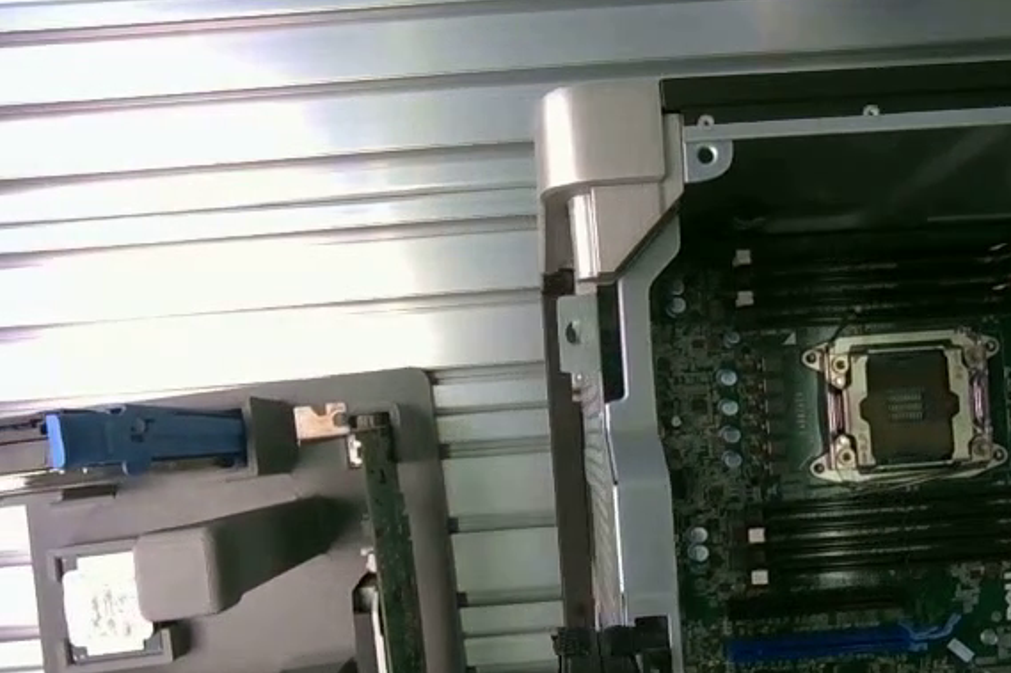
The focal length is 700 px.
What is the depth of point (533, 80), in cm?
37.4
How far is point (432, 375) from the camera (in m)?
0.374
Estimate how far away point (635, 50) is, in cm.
37.2
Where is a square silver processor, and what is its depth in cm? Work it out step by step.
Pixel: (907, 395)
Opposite edges: (826, 413), (987, 400)
Apparent size = sqrt((987 - 826)^2 + (413 - 400)^2) = 162 px
Actual size: about 8.4 cm
Depth = focal length * actual size / apparent size = 700 * 8.4 / 162 = 36.3 cm
